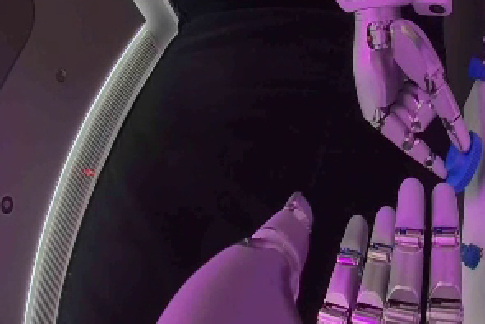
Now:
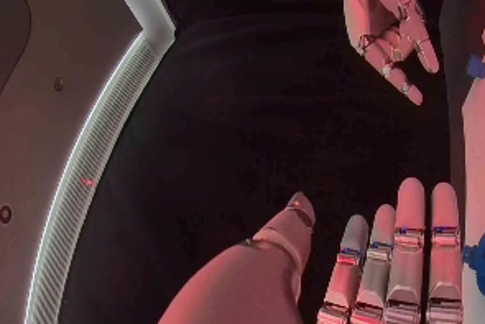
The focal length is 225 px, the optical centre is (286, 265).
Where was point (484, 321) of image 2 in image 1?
[477, 319]
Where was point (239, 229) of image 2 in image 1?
[237, 227]
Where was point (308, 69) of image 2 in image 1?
[310, 66]
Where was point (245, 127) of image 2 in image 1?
[247, 121]
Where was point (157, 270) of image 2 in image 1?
[156, 262]
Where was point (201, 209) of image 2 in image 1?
[201, 202]
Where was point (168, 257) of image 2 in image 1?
[168, 249]
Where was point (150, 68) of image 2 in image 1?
[152, 60]
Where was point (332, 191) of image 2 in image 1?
[332, 187]
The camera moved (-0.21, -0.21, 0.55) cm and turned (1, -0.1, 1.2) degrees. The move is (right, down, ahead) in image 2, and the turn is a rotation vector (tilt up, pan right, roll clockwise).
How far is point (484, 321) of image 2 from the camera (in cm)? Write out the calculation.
Same point in image 1: (477, 319)
Lens distortion: too large to triangulate
Estimated depth ≈ 17.1 cm
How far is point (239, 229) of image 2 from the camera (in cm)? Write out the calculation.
Same point in image 1: (237, 227)
Lens distortion: too large to triangulate
Estimated depth ≈ 66.8 cm
